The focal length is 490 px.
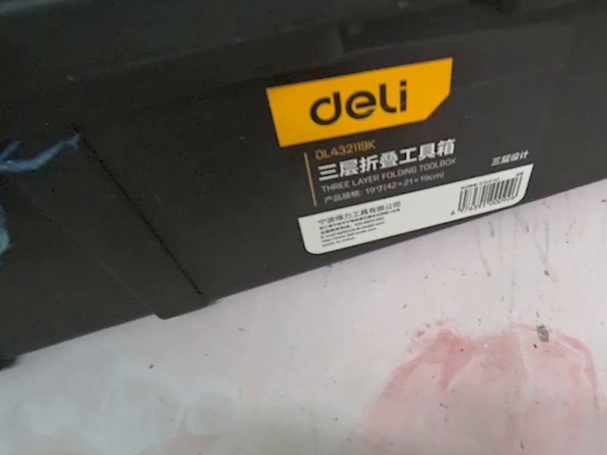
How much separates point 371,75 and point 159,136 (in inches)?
2.04

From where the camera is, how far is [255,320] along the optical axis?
0.616ft

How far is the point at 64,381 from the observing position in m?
0.194

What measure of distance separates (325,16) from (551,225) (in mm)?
123

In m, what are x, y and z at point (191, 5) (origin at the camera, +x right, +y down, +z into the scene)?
(-0.019, -0.038, 0.103)

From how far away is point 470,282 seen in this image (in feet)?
0.565

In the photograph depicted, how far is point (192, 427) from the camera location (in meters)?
0.169

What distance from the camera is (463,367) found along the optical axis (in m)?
0.154

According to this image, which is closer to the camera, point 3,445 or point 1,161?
point 1,161

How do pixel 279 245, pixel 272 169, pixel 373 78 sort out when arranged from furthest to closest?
pixel 279 245
pixel 272 169
pixel 373 78

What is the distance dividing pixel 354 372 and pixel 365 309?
0.076 ft

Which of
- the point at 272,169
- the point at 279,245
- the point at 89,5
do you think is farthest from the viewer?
the point at 279,245

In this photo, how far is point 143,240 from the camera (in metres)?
0.160

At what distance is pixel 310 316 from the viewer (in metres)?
0.182

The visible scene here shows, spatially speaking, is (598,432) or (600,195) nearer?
(598,432)

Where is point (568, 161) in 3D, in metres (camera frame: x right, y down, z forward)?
(0.093, -0.023, 0.157)

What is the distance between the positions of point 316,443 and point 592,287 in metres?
0.108

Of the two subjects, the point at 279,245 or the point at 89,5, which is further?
the point at 279,245

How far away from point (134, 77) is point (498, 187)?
111 mm

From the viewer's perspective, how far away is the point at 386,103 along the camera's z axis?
0.426ft

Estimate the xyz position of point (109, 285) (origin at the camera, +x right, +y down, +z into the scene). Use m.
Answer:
(-0.058, 0.018, 0.177)

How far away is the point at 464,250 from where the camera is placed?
0.181m

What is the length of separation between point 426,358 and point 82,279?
0.357 feet
